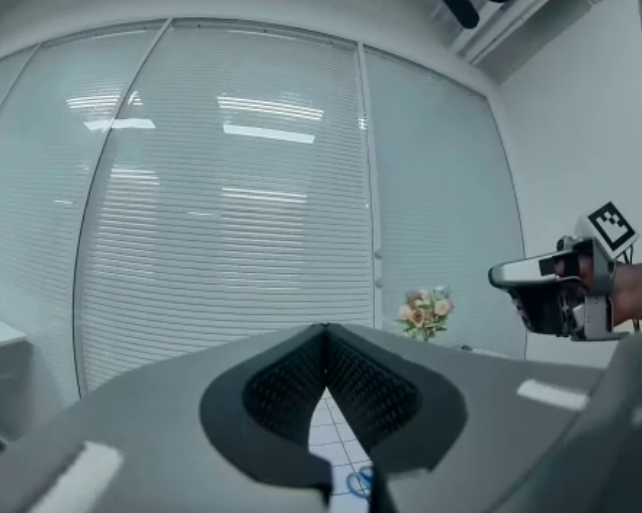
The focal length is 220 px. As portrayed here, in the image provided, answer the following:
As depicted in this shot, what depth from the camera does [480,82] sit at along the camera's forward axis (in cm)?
119.1

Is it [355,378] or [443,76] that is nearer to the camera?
[355,378]

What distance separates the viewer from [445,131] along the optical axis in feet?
3.281

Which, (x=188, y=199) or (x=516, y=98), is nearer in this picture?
(x=188, y=199)

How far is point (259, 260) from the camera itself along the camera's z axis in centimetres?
72.3

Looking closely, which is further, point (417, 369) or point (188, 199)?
point (188, 199)

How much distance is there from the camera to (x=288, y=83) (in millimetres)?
789

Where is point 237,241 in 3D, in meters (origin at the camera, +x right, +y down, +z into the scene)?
(-0.279, -0.044, 0.709)

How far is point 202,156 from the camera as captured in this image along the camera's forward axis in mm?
687

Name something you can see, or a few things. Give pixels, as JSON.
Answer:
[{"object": "scissors", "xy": [360, 483]}]

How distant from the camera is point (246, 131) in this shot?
28.84 inches

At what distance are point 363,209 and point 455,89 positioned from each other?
1.251m

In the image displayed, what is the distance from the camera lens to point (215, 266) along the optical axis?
2.252ft

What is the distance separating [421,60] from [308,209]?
1.349 m

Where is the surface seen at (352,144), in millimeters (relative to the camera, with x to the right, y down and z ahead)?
(132, -473, 842)

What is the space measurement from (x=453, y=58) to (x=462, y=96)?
1.527 feet

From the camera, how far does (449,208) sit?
945mm

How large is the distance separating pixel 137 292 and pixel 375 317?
82.5 cm
